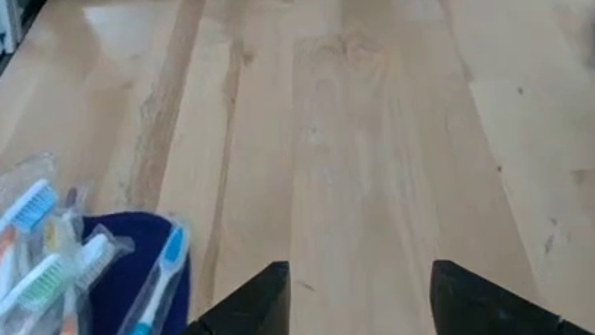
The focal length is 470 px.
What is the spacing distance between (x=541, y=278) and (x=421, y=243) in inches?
2.76

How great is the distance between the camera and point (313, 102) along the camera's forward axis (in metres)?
0.38

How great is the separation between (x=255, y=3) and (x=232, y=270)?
1.001ft

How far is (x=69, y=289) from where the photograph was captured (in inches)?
10.14

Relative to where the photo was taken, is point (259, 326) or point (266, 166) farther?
point (266, 166)

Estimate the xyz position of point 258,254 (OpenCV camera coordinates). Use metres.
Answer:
(-0.024, 0.054, 0.292)

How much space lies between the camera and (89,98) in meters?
0.42

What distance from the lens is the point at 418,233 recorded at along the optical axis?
28.9 cm

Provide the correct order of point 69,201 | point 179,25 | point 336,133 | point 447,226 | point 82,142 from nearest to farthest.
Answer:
point 447,226 → point 69,201 → point 336,133 → point 82,142 → point 179,25

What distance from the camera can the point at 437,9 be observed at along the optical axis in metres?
0.45

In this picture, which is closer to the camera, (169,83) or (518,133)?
(518,133)

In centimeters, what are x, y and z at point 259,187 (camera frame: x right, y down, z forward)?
(-2.6, 1.4, 32.8)

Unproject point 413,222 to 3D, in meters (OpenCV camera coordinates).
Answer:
(0.074, 0.035, 0.295)

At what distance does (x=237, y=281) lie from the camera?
281mm

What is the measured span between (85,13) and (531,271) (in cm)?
49.3

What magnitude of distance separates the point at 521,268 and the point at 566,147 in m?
0.11

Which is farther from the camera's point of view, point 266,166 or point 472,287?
point 266,166

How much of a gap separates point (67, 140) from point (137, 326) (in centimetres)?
19.4

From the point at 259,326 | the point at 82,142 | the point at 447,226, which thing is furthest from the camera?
the point at 82,142

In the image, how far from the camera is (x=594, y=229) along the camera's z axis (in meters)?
0.28

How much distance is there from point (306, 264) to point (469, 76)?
21.2 centimetres

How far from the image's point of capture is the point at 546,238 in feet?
0.90

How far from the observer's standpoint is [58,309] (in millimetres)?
254
